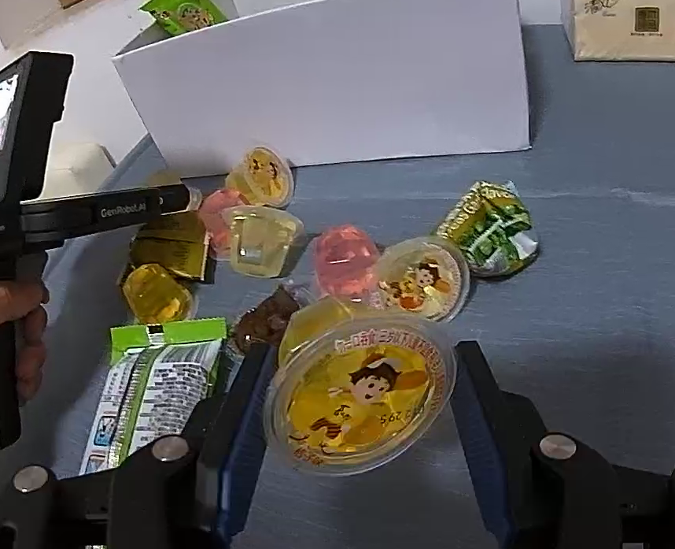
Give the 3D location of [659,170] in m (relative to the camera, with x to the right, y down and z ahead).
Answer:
(0.199, -0.060, 0.246)

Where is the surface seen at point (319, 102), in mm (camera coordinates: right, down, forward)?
(-12, -111, 300)

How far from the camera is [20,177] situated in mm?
194

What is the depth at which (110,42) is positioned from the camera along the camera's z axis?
2.153ft

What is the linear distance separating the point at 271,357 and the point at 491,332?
134 mm

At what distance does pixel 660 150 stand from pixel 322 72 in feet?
0.747

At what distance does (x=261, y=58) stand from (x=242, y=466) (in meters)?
0.265

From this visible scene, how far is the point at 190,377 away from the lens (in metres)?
0.221

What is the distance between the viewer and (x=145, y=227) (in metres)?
0.303

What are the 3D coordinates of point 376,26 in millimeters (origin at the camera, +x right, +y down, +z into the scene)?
(21, -141, 250)

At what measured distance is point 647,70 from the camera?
0.318 metres

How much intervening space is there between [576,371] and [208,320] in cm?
17.8

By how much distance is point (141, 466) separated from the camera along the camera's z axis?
2.85 inches

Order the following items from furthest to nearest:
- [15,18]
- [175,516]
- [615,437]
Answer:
[15,18]
[615,437]
[175,516]

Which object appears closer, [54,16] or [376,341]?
[376,341]

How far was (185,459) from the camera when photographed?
0.250ft

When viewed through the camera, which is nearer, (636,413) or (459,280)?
(636,413)

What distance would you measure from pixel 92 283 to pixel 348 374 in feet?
0.943

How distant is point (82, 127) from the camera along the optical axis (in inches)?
32.57

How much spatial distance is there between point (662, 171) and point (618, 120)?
2.38 inches

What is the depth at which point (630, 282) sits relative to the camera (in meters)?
0.207

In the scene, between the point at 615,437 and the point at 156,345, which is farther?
the point at 156,345

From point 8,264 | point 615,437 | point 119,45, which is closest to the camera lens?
point 615,437
